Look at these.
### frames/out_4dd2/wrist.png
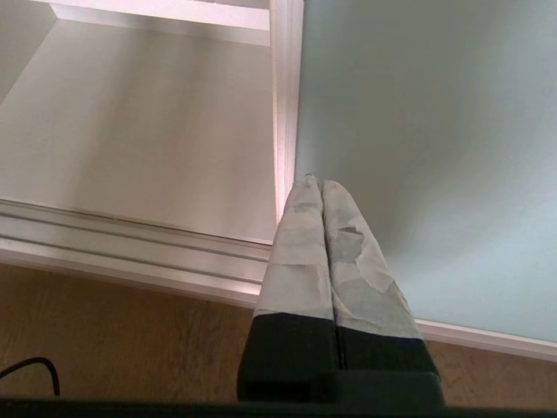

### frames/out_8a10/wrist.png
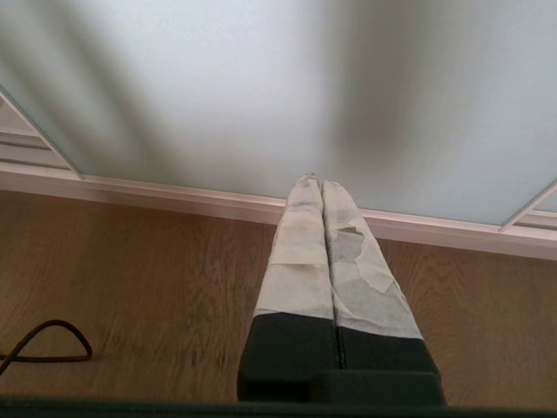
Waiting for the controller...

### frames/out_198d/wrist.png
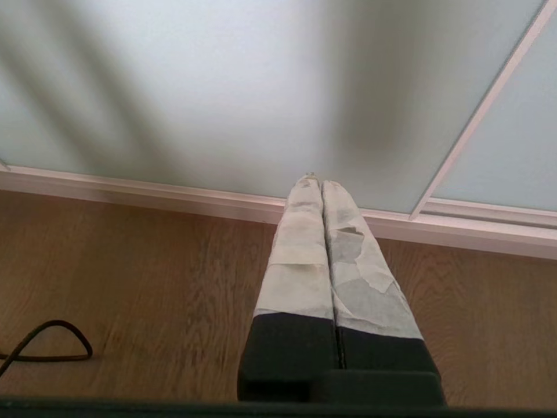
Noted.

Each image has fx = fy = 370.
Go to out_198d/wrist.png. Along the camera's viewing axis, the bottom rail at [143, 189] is 29.4 inches out.
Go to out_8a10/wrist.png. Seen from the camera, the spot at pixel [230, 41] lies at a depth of 16.2 inches.
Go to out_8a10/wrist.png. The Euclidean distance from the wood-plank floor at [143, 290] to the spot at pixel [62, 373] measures 7.4 inches.
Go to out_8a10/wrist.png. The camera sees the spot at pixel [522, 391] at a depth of 25.9 inches.
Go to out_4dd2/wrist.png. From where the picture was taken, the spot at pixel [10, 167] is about 28.6 inches away.
